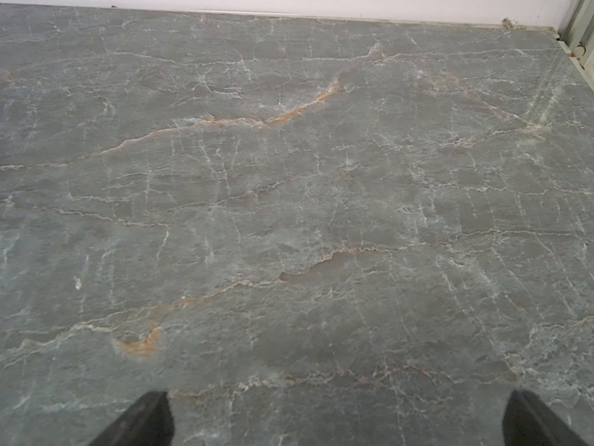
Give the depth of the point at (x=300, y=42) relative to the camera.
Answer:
0.339 metres
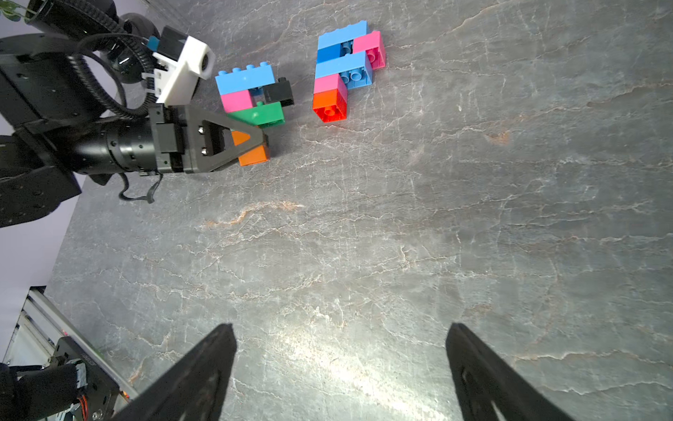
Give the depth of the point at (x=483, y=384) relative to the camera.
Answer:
0.077 metres
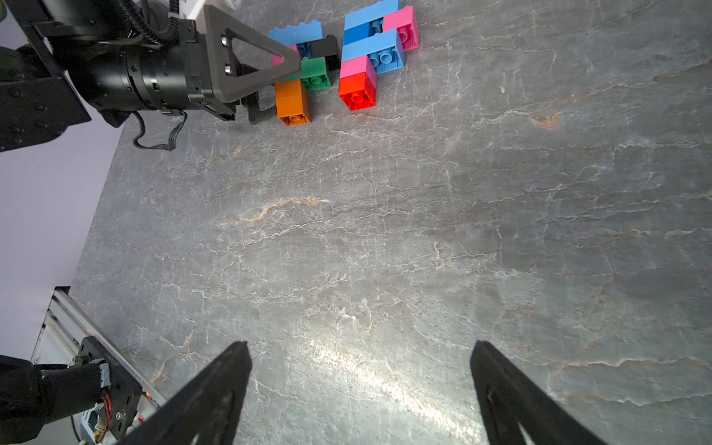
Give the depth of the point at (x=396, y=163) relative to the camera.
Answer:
0.258 metres
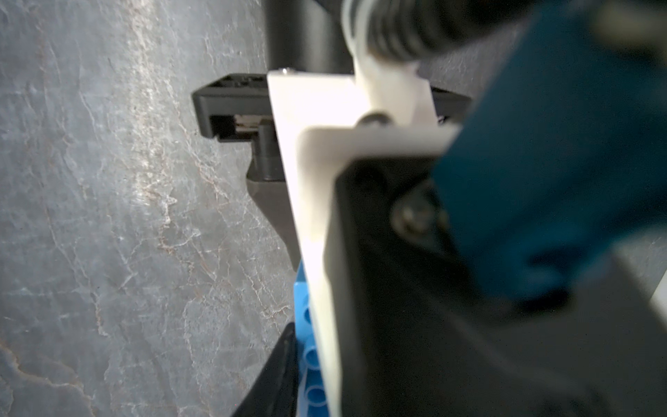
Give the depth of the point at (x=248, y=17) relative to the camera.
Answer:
0.135 metres
